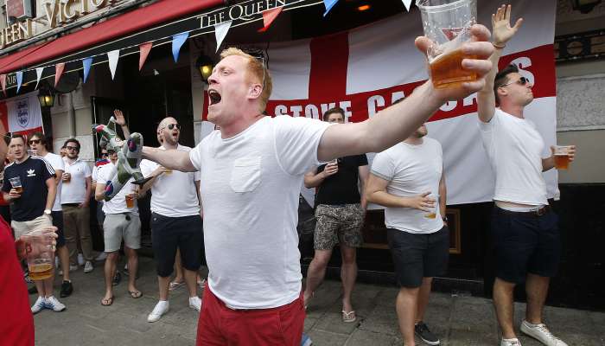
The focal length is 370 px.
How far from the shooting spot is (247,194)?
62.4 inches

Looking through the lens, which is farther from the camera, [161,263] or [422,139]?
[161,263]

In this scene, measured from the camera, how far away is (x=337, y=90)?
168 inches

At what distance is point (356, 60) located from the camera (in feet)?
13.6

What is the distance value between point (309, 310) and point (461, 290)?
5.52ft

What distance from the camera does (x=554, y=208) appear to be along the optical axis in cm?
351

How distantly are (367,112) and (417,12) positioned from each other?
1.09 m

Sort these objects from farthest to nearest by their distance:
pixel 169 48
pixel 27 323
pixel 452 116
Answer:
pixel 169 48 → pixel 452 116 → pixel 27 323

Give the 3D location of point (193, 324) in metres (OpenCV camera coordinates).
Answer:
(-1.11, 1.54, 3.78)

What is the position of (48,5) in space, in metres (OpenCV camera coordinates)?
(-5.16, -3.40, 7.58)

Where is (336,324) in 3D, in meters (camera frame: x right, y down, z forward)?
(0.33, 1.46, 3.58)

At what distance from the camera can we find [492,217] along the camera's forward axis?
3025 mm

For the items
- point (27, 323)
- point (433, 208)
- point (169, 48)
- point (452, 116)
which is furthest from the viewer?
point (169, 48)

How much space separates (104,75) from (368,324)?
659 centimetres

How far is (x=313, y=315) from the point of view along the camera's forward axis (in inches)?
149

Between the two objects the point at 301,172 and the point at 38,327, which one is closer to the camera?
the point at 301,172

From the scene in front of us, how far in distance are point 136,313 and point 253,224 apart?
3299 mm

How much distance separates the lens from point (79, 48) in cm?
550

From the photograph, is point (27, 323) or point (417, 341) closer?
point (27, 323)

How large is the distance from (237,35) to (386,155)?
326 centimetres

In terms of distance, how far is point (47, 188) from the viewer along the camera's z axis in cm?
455

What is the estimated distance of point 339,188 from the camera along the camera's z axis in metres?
3.67

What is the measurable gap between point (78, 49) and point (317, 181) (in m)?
4.35
